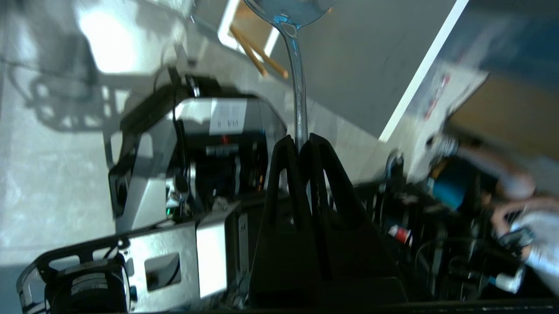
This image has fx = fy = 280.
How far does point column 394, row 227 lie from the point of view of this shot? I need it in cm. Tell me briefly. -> 68.8 centimetres, roughly.
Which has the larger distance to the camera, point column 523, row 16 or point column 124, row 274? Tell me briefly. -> I'd go with point column 523, row 16.
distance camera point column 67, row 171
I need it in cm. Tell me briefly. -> It's about 90.3 centimetres away.
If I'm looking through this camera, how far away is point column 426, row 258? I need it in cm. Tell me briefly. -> Point column 426, row 258 sits about 61.4 centimetres away.
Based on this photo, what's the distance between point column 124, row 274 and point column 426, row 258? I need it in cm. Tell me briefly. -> roughly 58.6 centimetres
